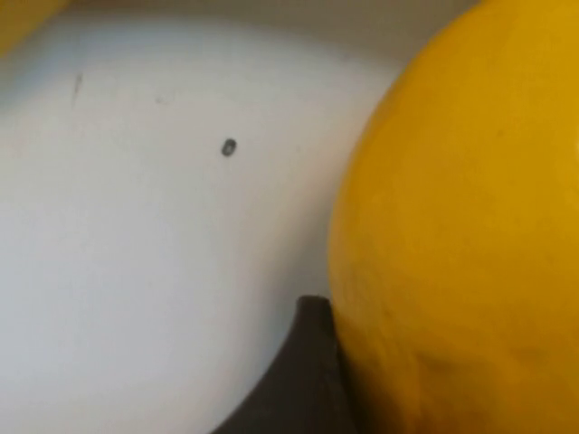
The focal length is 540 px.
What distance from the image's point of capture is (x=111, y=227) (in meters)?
0.134

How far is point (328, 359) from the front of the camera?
0.269 ft

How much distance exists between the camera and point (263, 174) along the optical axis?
0.130m

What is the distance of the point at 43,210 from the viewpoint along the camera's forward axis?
13.5cm

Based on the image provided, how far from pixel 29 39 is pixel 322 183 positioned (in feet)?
0.251

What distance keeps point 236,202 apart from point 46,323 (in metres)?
0.057

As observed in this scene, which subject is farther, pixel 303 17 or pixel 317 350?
pixel 303 17

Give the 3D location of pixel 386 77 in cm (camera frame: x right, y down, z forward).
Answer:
(2.3, -3.4, 12.5)

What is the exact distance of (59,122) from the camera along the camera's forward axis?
131mm

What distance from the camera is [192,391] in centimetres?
13.8

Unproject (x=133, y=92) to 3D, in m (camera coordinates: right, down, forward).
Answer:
(-0.036, -0.031, 0.129)

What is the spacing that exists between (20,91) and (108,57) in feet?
0.075

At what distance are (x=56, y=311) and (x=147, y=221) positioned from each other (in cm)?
3.3

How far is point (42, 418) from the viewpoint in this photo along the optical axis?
141 millimetres

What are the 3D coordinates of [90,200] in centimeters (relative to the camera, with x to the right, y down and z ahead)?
(-4.8, -0.6, 13.4)

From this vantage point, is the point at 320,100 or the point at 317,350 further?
the point at 320,100

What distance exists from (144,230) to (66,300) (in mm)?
27

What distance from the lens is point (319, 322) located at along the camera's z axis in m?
0.095

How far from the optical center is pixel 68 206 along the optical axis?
0.134 meters

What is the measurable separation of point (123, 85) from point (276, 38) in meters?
0.037
